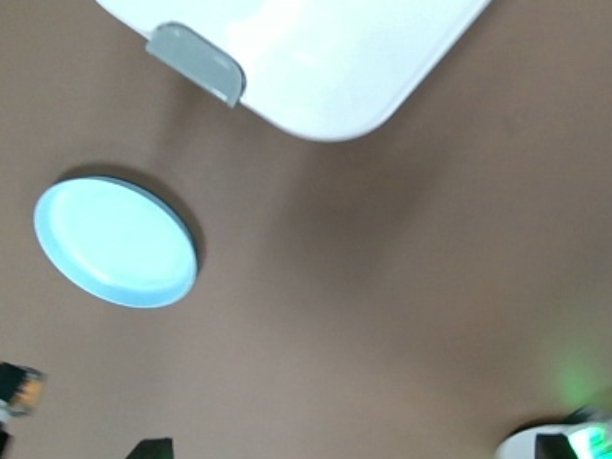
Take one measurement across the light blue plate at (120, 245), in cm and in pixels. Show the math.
True span ≈ 19.2 cm
Opposite edges: (38, 202), (194, 280)
Span in pixels = √((194 − 38)² + (280 − 202)²) = 174 px
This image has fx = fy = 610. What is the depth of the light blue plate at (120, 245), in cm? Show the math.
Depth = focal length × true span ÷ span in pixels = 610 × 19.2 ÷ 174 = 67.3 cm
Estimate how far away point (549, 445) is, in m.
0.142
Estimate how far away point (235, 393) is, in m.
0.861
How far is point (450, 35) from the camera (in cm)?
36.4
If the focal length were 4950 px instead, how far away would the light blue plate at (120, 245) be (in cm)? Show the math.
Depth = focal length × true span ÷ span in pixels = 4950 × 19.2 ÷ 174 = 546.2 cm
